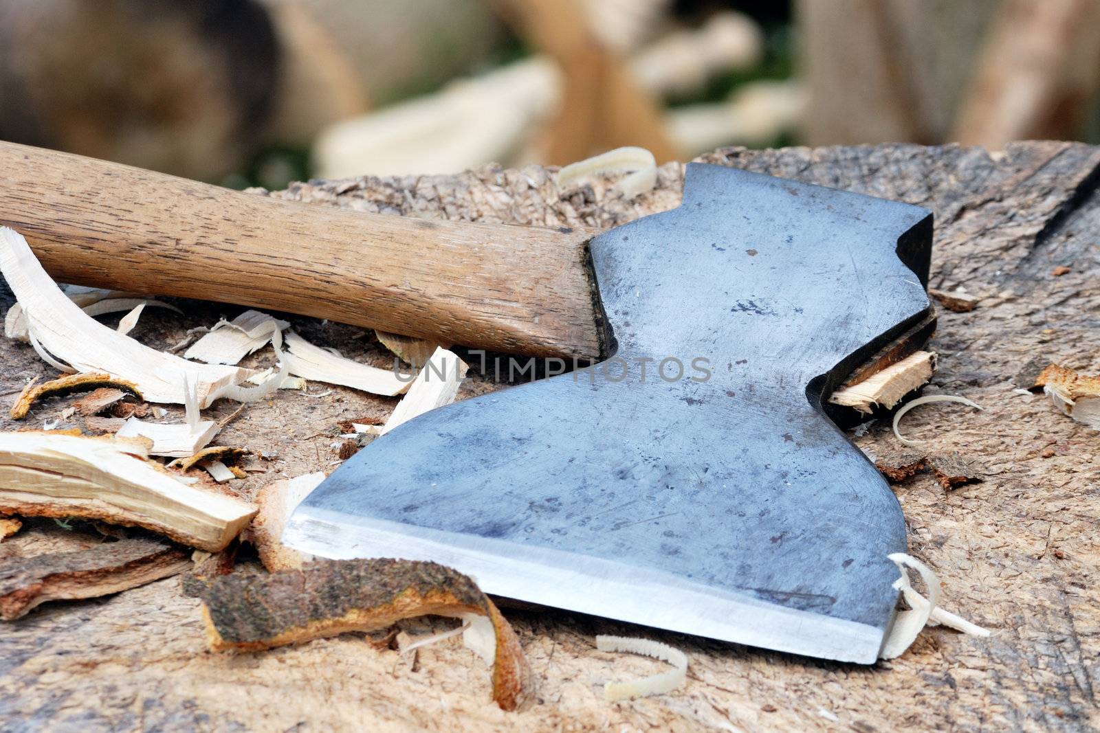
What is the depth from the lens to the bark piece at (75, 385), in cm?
123.8
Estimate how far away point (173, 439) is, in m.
1.220
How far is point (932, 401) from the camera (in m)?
1.251
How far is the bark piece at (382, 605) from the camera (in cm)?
113.8
